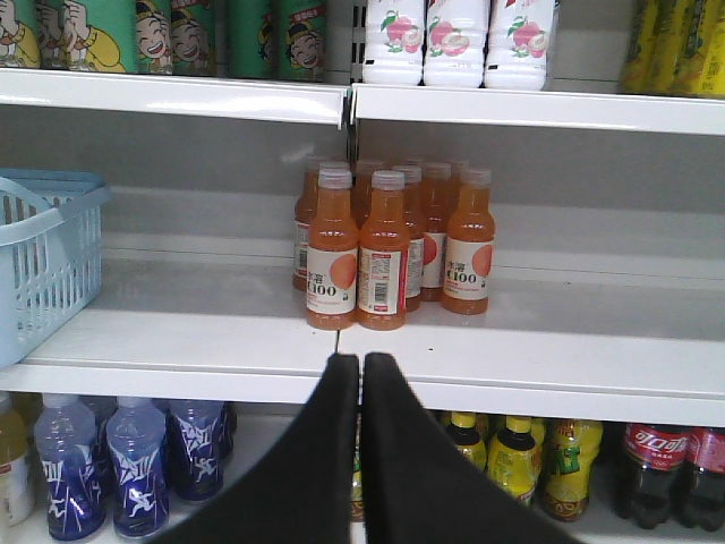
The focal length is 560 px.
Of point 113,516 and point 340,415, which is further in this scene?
point 113,516

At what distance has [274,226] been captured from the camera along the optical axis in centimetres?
91.0

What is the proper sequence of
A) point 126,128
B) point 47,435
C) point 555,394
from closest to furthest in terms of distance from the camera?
point 555,394, point 47,435, point 126,128

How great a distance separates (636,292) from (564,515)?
1.154ft

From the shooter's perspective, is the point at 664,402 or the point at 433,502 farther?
the point at 664,402

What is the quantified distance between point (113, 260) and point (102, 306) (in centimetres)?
18.5

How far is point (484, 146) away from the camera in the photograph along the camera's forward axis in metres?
0.872

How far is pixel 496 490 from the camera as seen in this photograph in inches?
2.79

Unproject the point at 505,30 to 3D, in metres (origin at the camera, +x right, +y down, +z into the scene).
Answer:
(0.149, -0.229, 0.573)

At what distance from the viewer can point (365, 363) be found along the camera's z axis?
113 mm

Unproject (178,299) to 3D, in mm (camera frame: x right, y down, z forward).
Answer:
(-248, 62, 775)

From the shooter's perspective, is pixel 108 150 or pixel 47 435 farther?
pixel 108 150

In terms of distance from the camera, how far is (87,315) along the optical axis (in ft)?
2.334

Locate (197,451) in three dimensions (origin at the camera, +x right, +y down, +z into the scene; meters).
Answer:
(-0.227, 0.277, 0.795)

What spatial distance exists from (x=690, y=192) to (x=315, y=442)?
96.4 cm

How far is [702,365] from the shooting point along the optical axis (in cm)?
66.6

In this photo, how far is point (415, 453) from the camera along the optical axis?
0.079m

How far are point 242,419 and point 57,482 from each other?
0.340 m

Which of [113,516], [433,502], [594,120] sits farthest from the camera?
[113,516]

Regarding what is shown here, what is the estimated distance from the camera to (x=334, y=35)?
2.614 feet

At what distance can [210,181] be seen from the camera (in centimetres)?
89.3

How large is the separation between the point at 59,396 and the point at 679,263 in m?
0.925

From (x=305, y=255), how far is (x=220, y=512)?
74.2 cm
